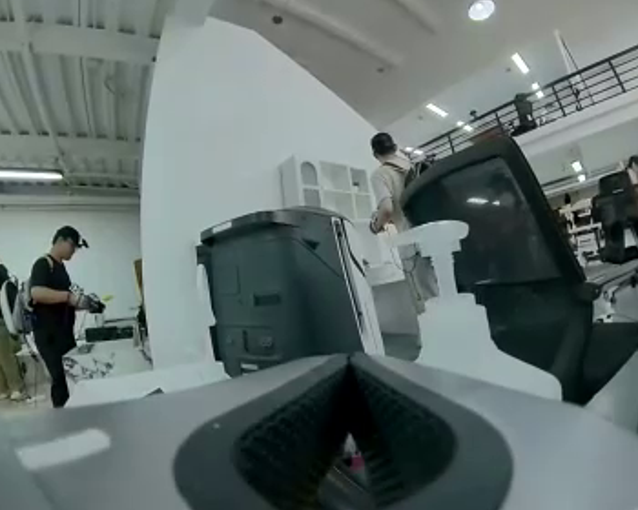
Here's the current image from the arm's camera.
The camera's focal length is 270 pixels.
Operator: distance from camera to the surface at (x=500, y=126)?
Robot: 4.83m.
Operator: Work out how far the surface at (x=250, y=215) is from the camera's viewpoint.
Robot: 1.02m.
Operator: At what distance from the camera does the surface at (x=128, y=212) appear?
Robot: 3.89m.
